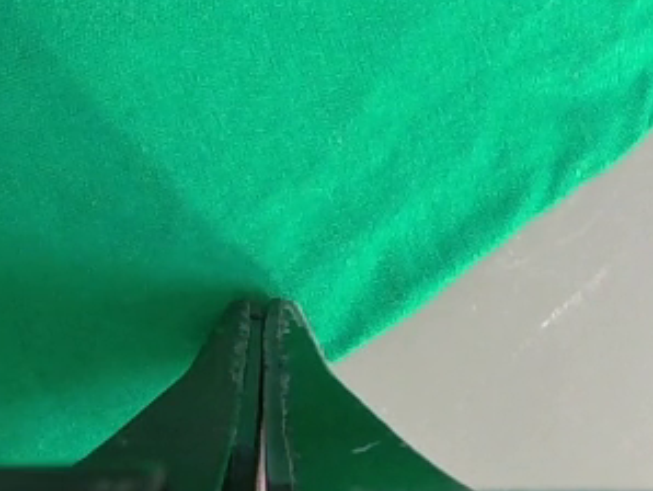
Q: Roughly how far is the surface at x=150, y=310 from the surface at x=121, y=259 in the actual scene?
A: approximately 0.012 m
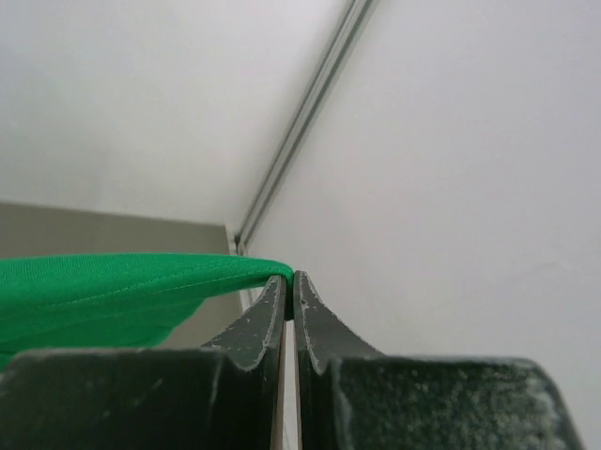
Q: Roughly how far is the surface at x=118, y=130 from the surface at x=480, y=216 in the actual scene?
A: approximately 0.550 m
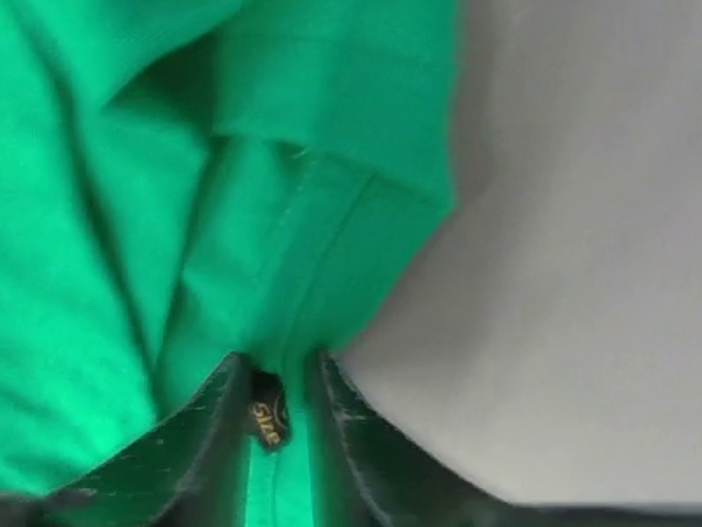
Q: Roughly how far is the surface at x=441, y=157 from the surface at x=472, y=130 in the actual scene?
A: approximately 0.008 m
